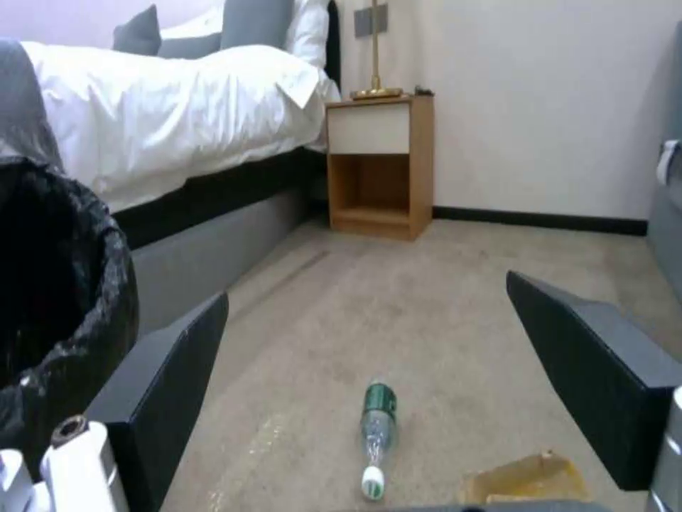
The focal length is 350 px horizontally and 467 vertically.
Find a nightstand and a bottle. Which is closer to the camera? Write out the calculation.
Nightstand: pixel (370, 173), depth ≈ 179.3 cm
Bottle: pixel (377, 424), depth ≈ 55.6 cm
Depths: 55.6 < 179.3
Closer: bottle
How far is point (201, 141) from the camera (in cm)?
97.7
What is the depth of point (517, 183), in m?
1.507
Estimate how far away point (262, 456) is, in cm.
59.1
